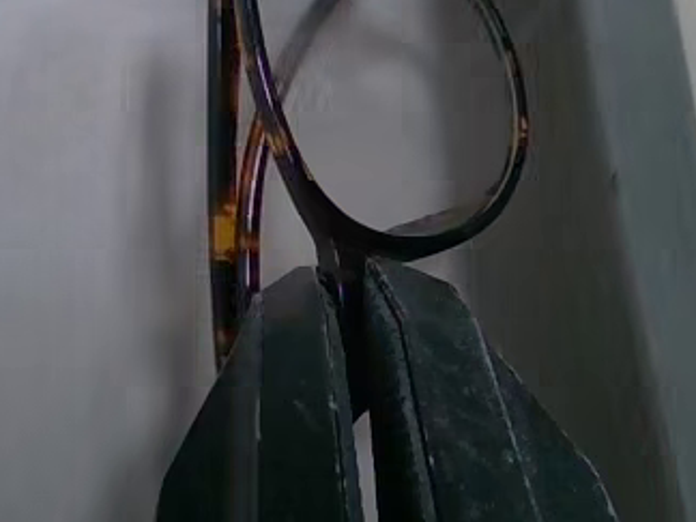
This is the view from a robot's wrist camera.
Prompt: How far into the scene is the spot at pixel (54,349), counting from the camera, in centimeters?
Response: Around 14.7 centimeters.

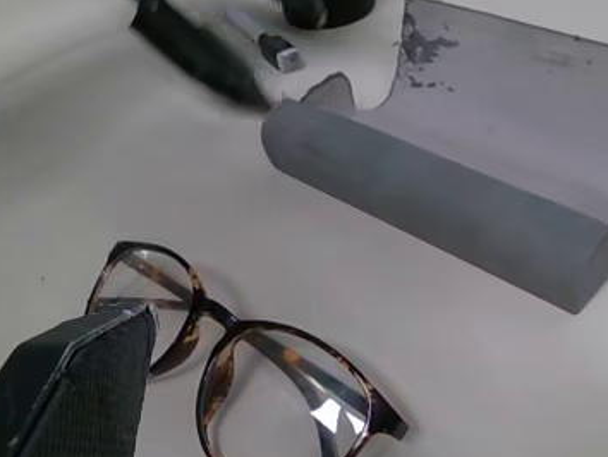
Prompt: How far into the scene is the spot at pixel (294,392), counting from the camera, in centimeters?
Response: Around 20.9 centimeters.

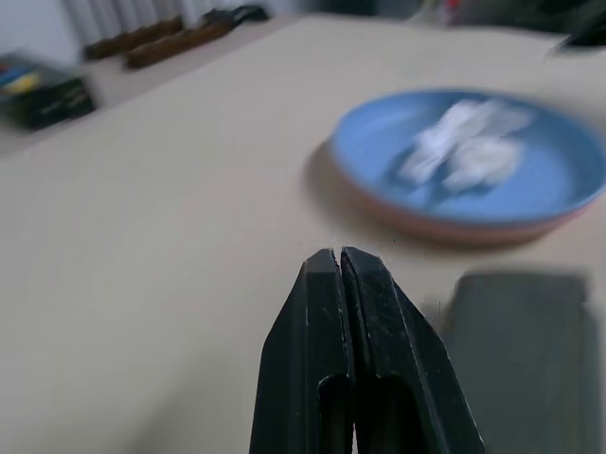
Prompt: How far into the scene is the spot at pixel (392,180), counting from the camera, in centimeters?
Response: Around 28.1 centimeters.

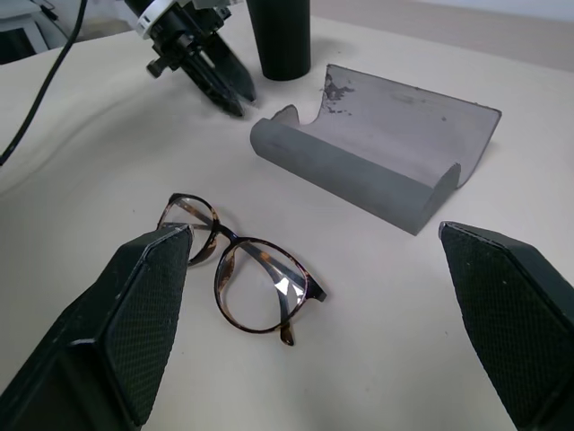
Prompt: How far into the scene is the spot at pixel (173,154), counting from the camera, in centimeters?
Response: Around 32.2 centimeters.

